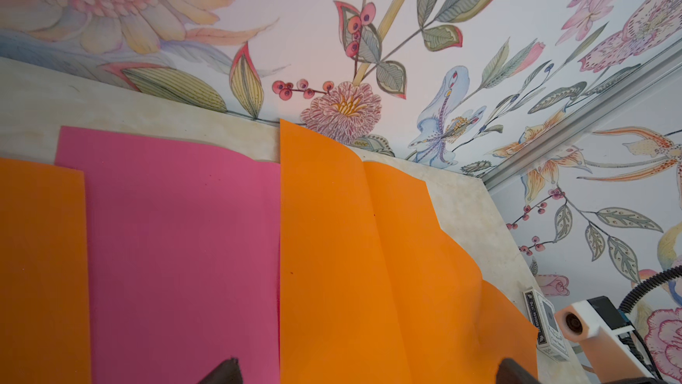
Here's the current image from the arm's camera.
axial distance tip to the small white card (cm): 23.0
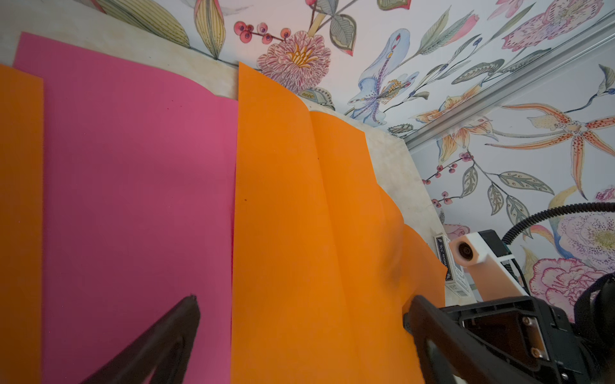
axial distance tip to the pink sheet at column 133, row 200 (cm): 3.9
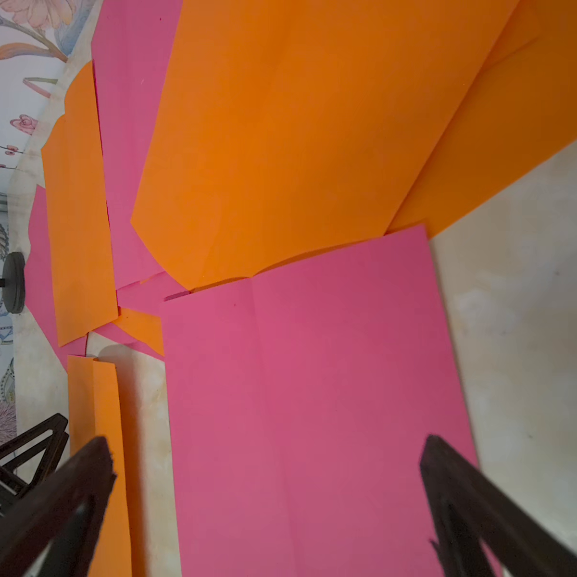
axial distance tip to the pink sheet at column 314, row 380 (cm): 7.4
